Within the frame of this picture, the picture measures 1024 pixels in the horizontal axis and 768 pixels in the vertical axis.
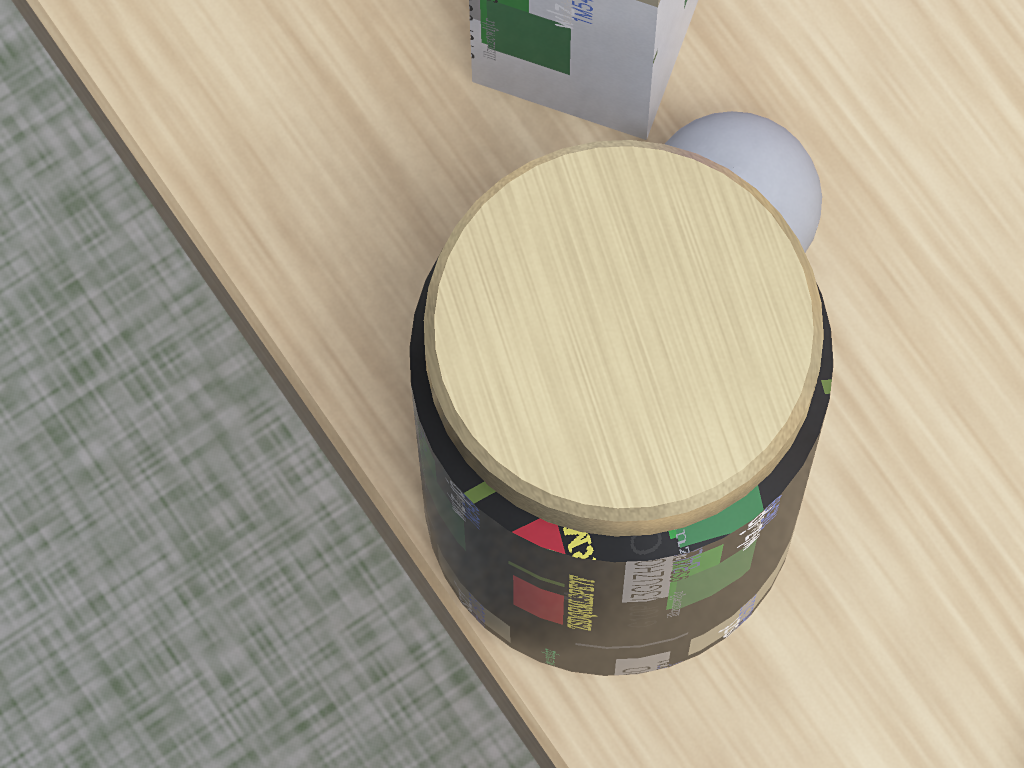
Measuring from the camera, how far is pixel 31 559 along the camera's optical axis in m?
1.621

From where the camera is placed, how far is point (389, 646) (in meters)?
1.609

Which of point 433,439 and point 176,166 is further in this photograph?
point 176,166

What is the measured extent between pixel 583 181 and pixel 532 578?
82 mm

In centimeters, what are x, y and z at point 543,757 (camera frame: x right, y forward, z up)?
(0.7, 81.5, -8.1)

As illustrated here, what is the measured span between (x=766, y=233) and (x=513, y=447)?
63mm

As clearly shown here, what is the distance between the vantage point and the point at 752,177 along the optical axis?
0.800 m

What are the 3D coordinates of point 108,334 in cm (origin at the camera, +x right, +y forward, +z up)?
(-17.7, 164.9, 2.2)

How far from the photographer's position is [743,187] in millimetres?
705

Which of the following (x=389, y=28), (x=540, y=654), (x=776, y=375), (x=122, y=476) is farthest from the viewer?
(x=122, y=476)

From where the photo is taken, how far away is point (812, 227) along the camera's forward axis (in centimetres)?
81.1

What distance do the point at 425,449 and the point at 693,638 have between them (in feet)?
0.293

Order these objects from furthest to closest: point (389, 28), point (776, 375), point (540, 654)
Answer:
point (389, 28) > point (540, 654) > point (776, 375)

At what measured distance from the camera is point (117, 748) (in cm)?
159.7

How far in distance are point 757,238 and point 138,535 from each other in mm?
948

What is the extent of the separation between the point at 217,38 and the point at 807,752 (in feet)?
0.684

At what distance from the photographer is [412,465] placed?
2.698 ft

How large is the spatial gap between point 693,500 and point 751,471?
12mm

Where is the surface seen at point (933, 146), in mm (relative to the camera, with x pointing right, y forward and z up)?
(94, 843, 53)

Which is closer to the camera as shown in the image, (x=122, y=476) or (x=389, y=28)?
(x=389, y=28)

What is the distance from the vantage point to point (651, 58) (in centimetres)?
79.5

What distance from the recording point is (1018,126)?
84.4cm
